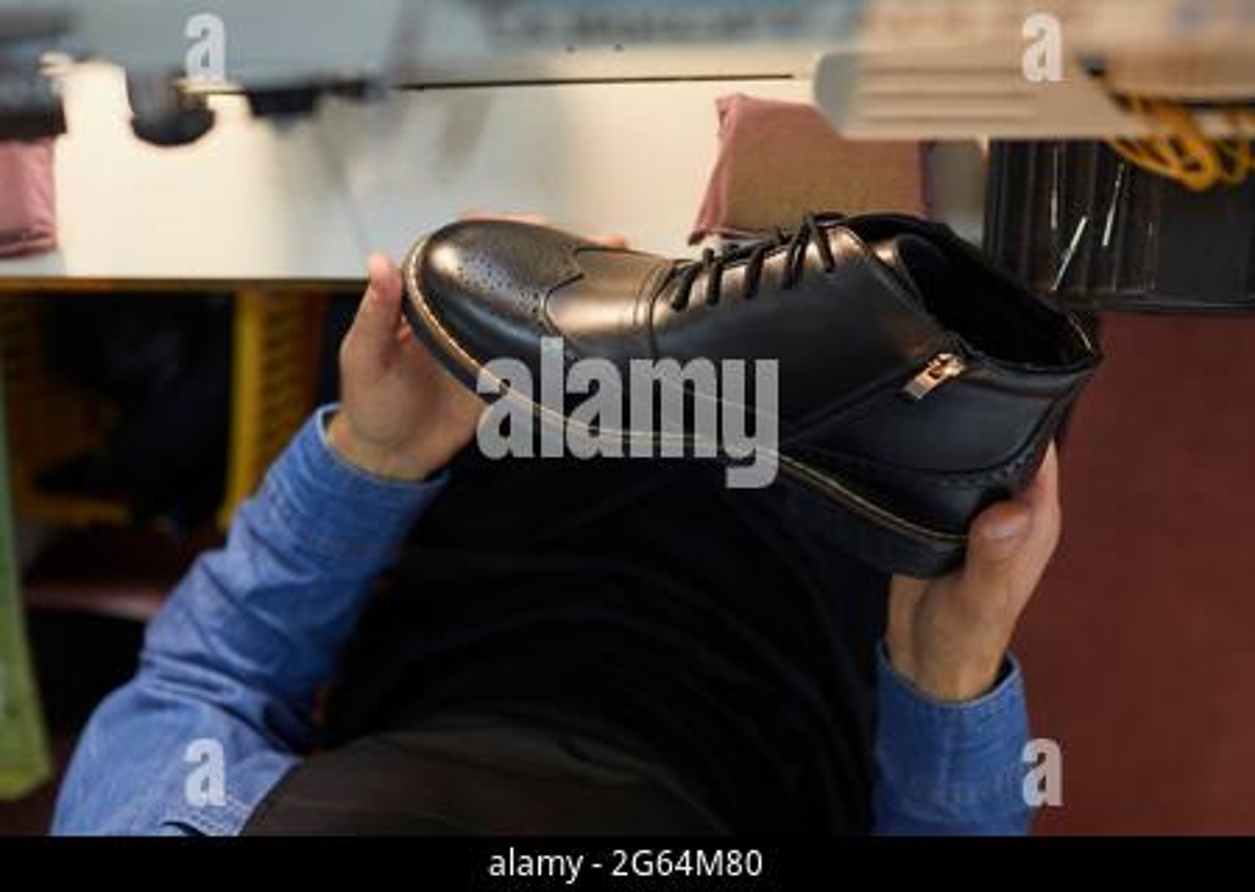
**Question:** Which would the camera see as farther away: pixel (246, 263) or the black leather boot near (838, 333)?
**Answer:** Pixel (246, 263)

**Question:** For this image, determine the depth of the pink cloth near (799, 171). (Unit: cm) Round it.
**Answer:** Around 82 cm

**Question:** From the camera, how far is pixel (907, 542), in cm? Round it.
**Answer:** Around 80 cm

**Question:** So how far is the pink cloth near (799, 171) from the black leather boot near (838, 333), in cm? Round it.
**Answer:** Around 10 cm

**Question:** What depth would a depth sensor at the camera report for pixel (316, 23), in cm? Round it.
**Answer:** Around 92 cm

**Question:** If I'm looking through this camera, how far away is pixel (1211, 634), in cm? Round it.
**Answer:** Around 105 cm

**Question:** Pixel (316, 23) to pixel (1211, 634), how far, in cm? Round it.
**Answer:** Around 64 cm

